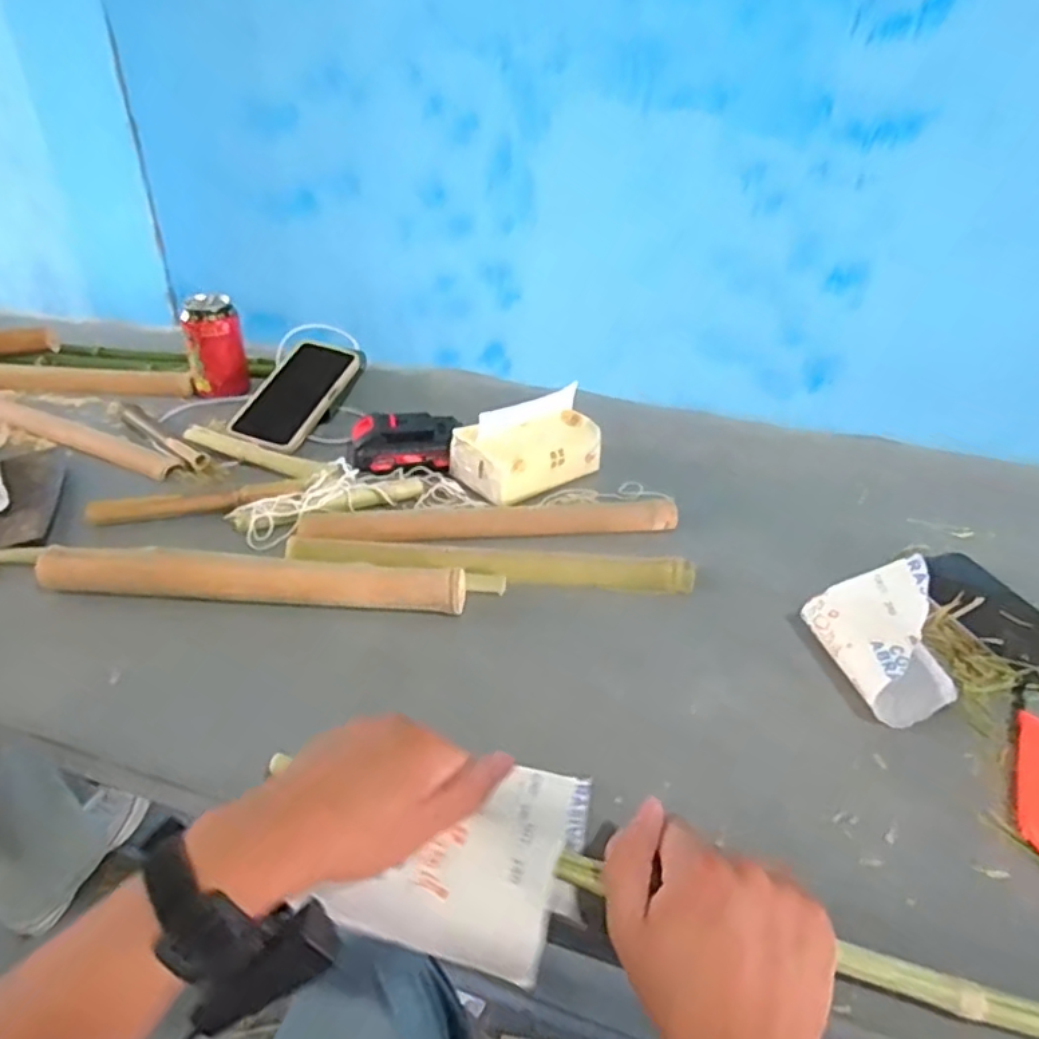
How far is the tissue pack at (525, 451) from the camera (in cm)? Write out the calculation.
Edge pixels: (451, 476), (594, 421)
Physical size ≈ 15.3 cm
Size in the image = sqrt((594 - 451)^2 + (476 - 421)^2) = 153 px
Focal length ≈ 760 px
Depth = focal length * physical size / size in the image = 760 * 15.3 / 153 = 76.0 cm
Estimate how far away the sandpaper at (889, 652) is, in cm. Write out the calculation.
Edge pixels: (855, 576), (914, 725)
Physical size ≈ 11.3 cm
Size in the image = sqrt((914 - 855)^2 + (725 - 576)^2) = 160 px
Depth = focal length * physical size / size in the image = 760 * 11.3 / 160 = 53.7 cm
